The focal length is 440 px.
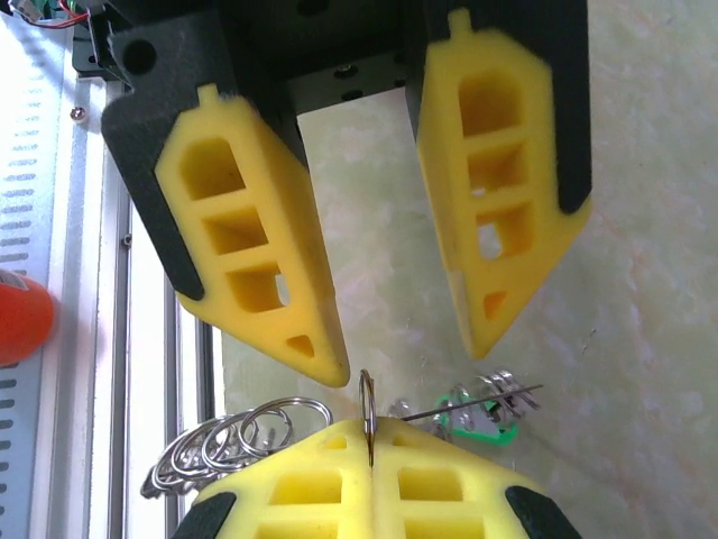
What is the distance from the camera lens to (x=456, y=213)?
80 mm

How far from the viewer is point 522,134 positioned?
76mm

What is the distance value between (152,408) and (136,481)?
1.52 inches

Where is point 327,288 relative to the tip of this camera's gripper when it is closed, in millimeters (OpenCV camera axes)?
(-10, -32, 13)

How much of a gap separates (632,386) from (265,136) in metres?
0.27

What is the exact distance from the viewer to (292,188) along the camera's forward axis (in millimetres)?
97

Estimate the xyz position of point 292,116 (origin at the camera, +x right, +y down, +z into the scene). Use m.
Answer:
(-0.020, -0.044, 0.126)

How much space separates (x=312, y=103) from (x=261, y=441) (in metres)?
0.19

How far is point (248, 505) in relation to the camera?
2.39 inches

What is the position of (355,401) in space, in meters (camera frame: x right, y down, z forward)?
(-0.004, 0.076, 0.252)

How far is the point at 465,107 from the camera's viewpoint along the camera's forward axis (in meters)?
0.08

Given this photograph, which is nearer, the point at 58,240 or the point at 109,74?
the point at 58,240

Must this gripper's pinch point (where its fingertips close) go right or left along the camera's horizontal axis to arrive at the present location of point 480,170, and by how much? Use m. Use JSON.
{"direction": "right", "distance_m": 0.022}

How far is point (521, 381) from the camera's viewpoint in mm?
260

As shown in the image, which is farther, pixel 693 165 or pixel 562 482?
pixel 693 165

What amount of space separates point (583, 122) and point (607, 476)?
0.807 ft

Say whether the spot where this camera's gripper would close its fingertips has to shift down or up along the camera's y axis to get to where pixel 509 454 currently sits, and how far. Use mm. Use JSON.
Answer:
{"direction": "down", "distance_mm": 69}

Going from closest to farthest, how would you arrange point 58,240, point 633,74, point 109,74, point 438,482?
point 438,482
point 58,240
point 109,74
point 633,74

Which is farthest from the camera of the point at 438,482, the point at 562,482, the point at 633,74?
the point at 633,74

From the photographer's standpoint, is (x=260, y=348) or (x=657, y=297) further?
(x=657, y=297)

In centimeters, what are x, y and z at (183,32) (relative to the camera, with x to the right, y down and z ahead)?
(-3.1, -4.1, 7.4)

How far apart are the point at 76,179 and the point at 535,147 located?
0.30m

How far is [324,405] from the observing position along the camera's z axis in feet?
0.78

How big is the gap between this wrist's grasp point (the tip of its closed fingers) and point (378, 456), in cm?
2.0

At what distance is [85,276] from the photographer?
26.5 cm

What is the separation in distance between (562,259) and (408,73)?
0.704ft

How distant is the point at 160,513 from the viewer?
0.23m
